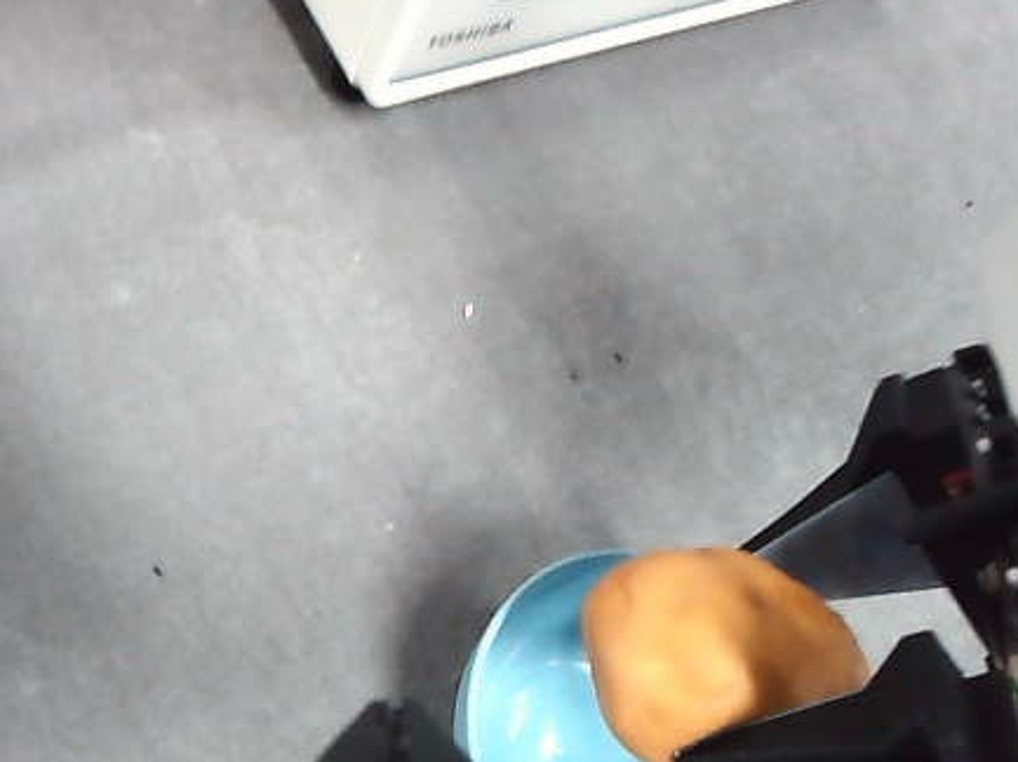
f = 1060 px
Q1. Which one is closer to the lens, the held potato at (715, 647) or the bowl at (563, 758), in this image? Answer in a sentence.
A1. Of the held potato at (715, 647) and the bowl at (563, 758), nearest the camera position is the held potato.

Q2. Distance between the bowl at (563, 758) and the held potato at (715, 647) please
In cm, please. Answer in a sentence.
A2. The distance of the bowl at (563, 758) from the held potato at (715, 647) is about 12.7 cm.

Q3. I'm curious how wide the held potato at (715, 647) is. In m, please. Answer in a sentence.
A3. Width-wise, the held potato at (715, 647) comes in at 0.062 m.

